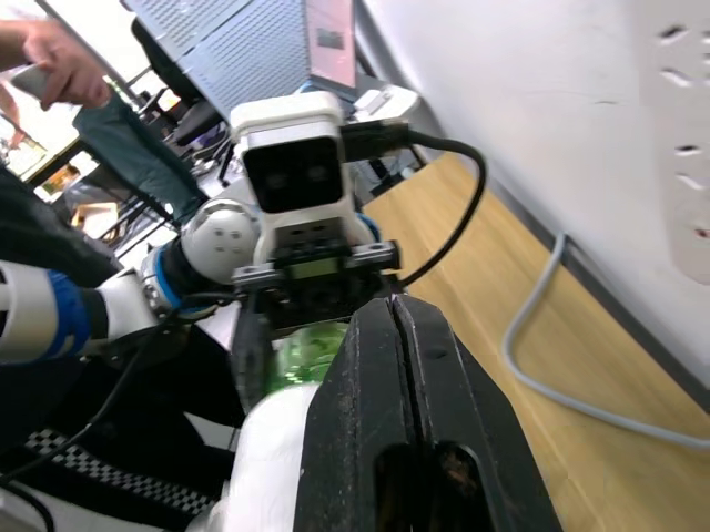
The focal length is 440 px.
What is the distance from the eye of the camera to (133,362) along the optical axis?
35.2 centimetres

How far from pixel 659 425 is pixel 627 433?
0.02m

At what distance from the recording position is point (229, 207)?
11.67 inches

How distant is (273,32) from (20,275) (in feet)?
3.32

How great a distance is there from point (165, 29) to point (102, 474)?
1021 millimetres

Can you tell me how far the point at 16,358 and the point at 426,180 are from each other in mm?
497

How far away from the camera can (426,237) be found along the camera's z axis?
20.87 inches

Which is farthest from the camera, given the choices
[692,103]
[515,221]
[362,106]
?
[362,106]

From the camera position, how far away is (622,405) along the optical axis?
308 mm

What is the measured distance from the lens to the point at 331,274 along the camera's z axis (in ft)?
0.64

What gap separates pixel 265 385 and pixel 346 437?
10.2 cm

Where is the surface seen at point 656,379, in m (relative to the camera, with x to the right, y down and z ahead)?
(0.216, 0.083, 0.308)

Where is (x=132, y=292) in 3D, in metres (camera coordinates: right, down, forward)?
(-0.179, 0.023, 0.347)

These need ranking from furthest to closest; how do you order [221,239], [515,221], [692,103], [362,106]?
[362,106] > [515,221] > [221,239] > [692,103]

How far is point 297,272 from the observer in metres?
0.19

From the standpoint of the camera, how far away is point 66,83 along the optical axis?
54.5cm

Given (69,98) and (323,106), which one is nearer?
(323,106)

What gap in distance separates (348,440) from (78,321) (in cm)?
32.6

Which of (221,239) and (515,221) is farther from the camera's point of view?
(515,221)

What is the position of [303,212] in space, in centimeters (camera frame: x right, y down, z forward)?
(-2.3, -2.3, 19.5)

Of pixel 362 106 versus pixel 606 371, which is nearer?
pixel 606 371

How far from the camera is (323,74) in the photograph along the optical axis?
1.04m

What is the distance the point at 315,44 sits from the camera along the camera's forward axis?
1.02m
